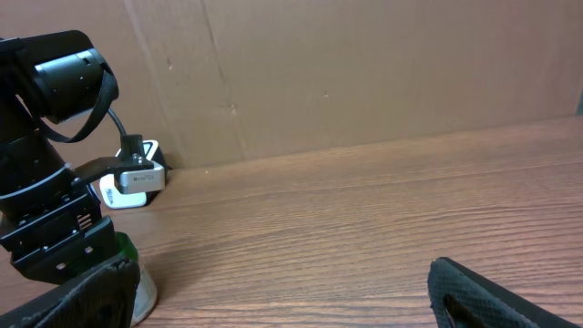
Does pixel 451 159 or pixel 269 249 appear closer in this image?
pixel 269 249

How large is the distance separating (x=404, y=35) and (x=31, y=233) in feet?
1.892

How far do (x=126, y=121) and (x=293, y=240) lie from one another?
1.591 feet

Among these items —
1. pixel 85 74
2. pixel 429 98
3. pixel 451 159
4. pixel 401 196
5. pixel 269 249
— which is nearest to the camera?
pixel 85 74

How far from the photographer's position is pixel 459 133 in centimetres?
58.2

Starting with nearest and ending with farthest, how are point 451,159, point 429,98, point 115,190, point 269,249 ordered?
1. point 269,249
2. point 451,159
3. point 115,190
4. point 429,98

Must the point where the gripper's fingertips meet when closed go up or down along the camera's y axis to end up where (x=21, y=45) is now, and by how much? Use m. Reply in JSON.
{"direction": "up", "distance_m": 0.121}

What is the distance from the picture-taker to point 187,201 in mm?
538

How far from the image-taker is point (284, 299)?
30.7cm

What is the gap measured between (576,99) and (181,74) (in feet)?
2.484

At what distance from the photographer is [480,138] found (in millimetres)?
546

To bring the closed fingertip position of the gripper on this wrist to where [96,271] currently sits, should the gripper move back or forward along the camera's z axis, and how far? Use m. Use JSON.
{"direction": "back", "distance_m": 0.017}

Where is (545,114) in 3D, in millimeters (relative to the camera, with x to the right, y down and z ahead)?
(498, -94, 568)

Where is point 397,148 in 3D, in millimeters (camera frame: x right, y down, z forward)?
(211, -29, 574)

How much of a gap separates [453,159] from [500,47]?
22.6 cm

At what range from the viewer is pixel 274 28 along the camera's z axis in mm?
538

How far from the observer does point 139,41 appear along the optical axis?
1.852 feet

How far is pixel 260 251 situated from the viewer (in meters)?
0.381

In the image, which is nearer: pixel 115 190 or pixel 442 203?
pixel 442 203

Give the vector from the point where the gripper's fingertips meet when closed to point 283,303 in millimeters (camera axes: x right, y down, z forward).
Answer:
(-5, 110, 208)

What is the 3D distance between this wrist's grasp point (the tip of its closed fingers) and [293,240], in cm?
30.1

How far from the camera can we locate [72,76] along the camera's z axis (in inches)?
9.20

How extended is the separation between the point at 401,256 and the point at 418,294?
52mm

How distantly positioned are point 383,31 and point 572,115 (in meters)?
0.405

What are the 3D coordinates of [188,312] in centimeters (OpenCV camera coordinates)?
(-10.7, 16.0, 31.3)

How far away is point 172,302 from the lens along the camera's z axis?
330 mm

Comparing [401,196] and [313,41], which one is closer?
[401,196]
